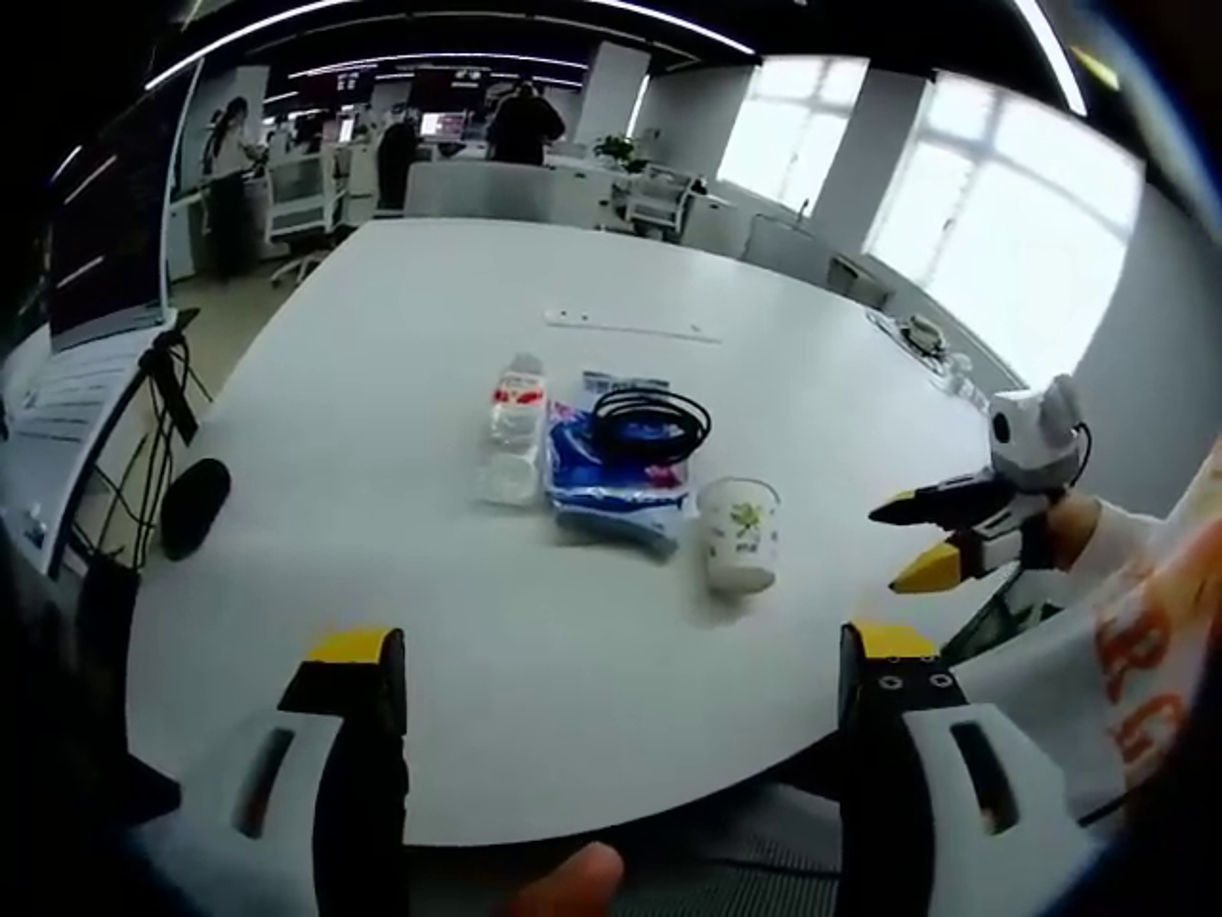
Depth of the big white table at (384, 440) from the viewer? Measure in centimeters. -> About 33.2cm.
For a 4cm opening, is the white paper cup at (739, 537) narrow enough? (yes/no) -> No.
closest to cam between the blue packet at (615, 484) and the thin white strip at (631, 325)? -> The blue packet.
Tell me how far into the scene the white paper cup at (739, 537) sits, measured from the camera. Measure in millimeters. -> About 291mm.
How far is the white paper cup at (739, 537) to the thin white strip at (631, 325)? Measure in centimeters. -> About 41.8cm.
